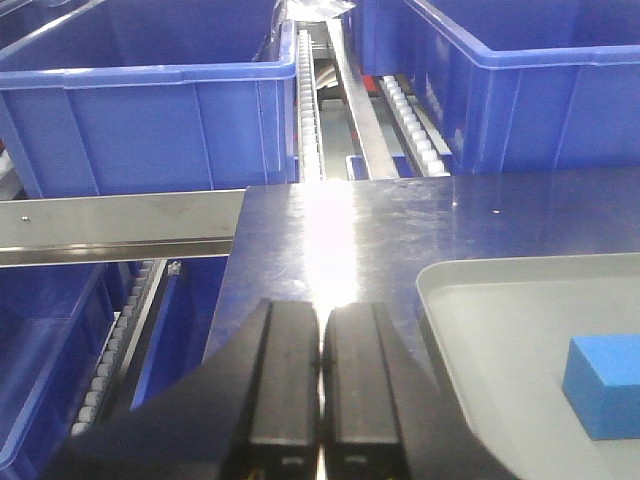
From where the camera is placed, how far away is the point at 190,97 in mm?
523

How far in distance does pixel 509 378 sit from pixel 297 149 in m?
0.458

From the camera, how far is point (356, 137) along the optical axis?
0.754 meters

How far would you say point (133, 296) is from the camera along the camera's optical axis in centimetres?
124.6

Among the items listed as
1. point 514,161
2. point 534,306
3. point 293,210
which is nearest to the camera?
point 534,306

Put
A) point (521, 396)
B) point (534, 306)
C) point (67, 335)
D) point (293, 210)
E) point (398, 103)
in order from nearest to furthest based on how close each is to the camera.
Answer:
1. point (521, 396)
2. point (534, 306)
3. point (293, 210)
4. point (398, 103)
5. point (67, 335)

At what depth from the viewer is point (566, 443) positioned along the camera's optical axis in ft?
0.820

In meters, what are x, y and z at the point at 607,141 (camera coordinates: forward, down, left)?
(0.556, -0.087, -0.333)

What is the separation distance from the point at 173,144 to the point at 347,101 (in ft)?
1.359

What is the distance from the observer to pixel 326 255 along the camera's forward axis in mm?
436

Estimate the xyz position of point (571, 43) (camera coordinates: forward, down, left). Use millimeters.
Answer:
(875, -310, -461)

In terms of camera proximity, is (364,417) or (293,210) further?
(293,210)

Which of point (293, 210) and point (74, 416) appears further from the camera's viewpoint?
point (74, 416)

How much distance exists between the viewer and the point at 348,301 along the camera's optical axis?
373 mm

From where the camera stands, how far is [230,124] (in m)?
0.547

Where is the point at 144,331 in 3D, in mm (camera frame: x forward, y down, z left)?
(1186, 270, 396)

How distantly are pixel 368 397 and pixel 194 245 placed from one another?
578 mm

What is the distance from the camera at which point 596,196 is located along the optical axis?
20.71 inches

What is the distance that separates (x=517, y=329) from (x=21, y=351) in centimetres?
111.6

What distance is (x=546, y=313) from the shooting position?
342 mm

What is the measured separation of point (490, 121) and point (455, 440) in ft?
1.759

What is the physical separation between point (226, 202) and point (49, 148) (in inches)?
8.11

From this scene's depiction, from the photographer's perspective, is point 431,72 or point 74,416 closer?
point 431,72
